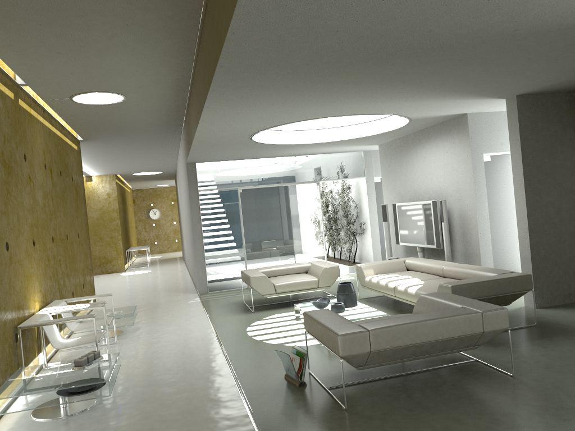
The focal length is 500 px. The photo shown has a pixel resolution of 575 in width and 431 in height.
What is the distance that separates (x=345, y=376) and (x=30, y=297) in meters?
3.53

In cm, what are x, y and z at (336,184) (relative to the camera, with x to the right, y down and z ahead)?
(129, -80, 1306)

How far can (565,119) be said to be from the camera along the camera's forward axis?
642 centimetres

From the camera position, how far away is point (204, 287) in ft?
33.7

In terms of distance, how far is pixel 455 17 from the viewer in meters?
3.28

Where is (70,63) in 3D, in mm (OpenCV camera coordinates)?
(-2289, -1602, 5252)

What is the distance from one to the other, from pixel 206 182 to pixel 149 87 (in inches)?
156

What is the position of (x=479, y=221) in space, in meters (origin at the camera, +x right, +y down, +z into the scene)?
(2.81, 0.09, 7.29)

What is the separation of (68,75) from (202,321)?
152 inches

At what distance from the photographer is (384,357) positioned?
390 centimetres

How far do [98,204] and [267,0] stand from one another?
49.7 ft

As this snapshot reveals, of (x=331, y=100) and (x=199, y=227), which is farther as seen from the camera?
(x=199, y=227)

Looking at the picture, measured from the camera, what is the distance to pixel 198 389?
450cm

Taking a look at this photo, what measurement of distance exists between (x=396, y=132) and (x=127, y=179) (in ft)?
42.9

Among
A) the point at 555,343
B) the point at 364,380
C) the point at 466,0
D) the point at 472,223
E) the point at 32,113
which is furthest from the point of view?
the point at 472,223

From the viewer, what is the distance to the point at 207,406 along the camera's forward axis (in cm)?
410

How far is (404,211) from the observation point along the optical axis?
29.6ft

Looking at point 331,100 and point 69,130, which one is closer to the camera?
point 331,100

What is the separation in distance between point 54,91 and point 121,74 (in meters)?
1.09

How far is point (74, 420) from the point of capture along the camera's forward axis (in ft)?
13.3

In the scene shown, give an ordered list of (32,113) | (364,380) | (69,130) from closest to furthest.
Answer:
(364,380)
(32,113)
(69,130)

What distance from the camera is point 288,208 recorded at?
35.0ft
